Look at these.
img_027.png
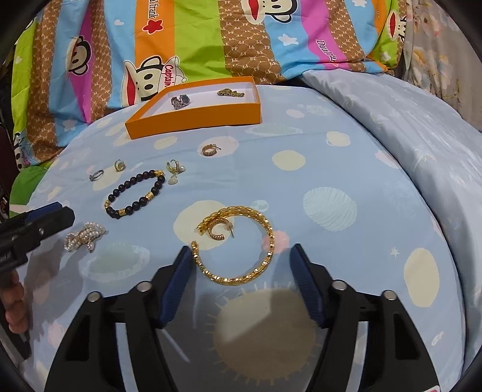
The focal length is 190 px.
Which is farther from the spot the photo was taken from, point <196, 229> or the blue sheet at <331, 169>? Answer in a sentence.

The farther one is the blue sheet at <331, 169>.

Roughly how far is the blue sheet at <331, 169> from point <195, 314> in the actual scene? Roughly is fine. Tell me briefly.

Around 177 mm, point to point.

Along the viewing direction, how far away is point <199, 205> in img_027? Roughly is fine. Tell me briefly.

About 155 mm.

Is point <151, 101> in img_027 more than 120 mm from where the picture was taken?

Yep

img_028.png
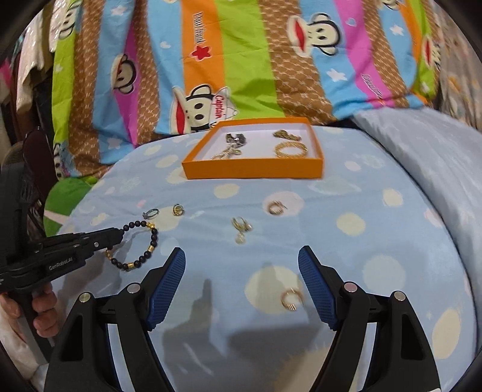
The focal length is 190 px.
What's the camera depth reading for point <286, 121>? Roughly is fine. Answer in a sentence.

I'd estimate 386 mm.

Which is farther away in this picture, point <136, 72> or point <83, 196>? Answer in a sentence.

I think point <136, 72>.

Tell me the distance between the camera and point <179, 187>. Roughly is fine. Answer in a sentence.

Its depth is about 277 mm.

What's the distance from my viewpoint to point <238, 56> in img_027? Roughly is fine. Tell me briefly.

Maybe 420 mm.

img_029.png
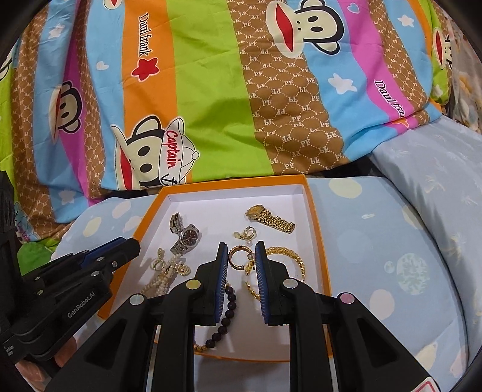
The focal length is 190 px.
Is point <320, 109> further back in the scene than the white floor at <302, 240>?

Yep

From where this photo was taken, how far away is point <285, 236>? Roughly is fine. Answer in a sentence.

I'd estimate 197 mm.

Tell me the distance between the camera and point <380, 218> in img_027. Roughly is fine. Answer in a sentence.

It's about 132 mm away.

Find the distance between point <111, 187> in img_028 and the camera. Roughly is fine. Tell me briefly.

Depth: 326 mm.

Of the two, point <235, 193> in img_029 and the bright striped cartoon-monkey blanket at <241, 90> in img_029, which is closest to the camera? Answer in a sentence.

Point <235, 193> in img_029 is closer.

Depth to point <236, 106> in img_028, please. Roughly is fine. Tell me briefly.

505 mm or so.

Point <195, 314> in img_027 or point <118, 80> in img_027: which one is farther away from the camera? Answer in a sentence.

Point <118, 80> in img_027 is the more distant one.

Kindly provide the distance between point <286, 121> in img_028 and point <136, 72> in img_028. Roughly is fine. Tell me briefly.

638 mm

